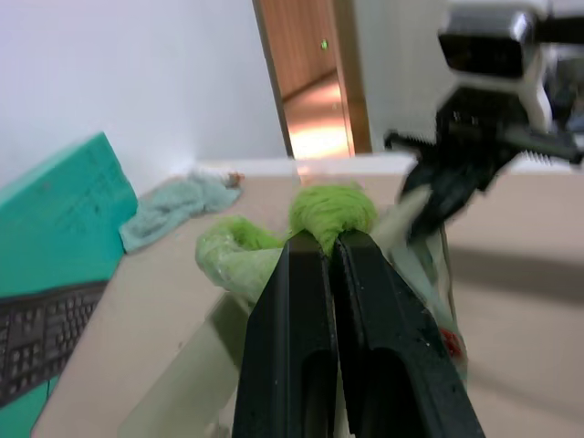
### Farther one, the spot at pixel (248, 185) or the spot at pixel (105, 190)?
The spot at pixel (248, 185).

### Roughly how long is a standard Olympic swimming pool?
An Olympic swimming pool is 50 metres long.

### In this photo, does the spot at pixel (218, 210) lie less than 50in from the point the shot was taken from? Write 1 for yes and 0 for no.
1

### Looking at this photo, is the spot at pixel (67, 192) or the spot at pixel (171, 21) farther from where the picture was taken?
The spot at pixel (171, 21).

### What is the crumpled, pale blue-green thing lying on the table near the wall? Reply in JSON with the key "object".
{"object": "cloth"}

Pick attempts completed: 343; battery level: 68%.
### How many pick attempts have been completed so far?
343 pick attempts have been completed so far.

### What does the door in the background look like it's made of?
Wood, by the look of it.

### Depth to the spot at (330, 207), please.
About 3.6in.

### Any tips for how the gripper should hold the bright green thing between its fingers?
Grip it gently but securely.

